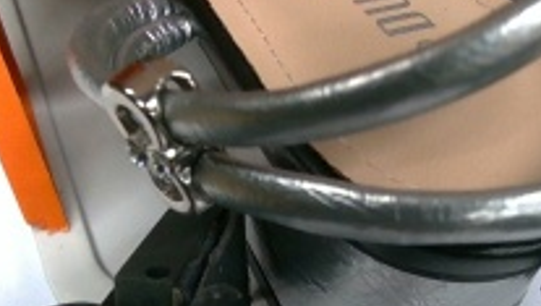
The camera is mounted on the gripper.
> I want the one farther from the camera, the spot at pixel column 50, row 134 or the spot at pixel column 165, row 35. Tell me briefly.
The spot at pixel column 50, row 134 lies farther out.
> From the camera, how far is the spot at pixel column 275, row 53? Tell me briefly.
It's 3.1 in away.
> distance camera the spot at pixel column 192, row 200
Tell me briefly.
2.6 in or so.
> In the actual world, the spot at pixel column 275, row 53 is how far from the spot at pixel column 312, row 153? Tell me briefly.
roughly 0.7 in
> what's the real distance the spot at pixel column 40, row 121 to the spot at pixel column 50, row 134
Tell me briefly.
Close to 0.2 in.
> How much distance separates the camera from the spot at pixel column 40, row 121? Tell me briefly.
It's 5.4 in away.
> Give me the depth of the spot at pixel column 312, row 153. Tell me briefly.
Looks like 2.6 in.
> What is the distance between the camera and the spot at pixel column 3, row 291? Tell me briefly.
4.8 in, roughly.
